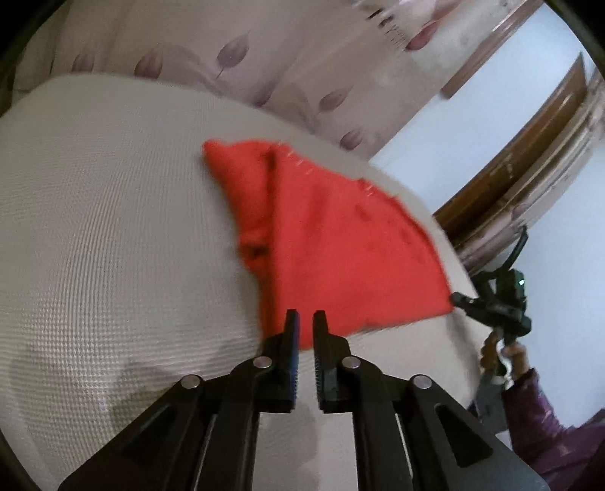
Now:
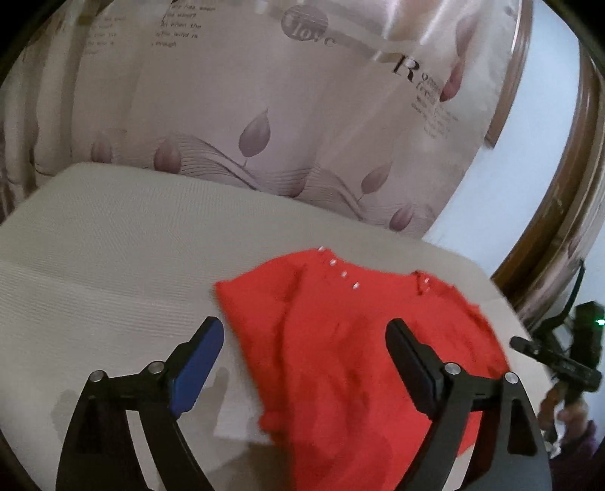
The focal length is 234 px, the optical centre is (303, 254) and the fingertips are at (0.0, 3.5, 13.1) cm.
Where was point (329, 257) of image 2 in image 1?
[289, 149]
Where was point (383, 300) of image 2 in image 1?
[333, 186]
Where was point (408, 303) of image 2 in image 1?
[355, 195]
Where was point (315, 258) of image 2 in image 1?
[278, 146]
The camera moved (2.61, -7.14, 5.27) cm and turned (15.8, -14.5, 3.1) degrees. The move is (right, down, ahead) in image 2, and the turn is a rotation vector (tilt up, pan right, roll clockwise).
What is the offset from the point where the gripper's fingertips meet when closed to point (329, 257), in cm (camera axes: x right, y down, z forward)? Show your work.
In image 1: (289, 149)
Lens distortion: too large to triangulate
Estimated depth: about 31.3 cm
Right of the camera = (x - centre x) * depth / focal length = (329 - 303) * 31.3 / 234 = 3.5 cm
Down from the camera = (y - centre y) * depth / focal length = (257 - 254) * 31.3 / 234 = 0.4 cm
From the fingertips = (right, down, depth) - fingertips = (3.5, 0.4, 31.3) - (0.0, 3.5, 13.1) = (3.5, -3.1, 18.2) cm
Between the fingers? no
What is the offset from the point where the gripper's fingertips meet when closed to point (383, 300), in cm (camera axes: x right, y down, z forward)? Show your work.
In image 1: (333, 186)
Lens distortion: too large to triangulate
Estimated depth: about 28.3 cm
Right of the camera: about 10.4 cm
Down from the camera: about 5.8 cm
From the fingertips = (right, down, depth) - fingertips = (10.4, 5.8, 28.3) - (0.0, 3.5, 13.1) = (10.4, 2.3, 15.2) cm
Between the fingers? no
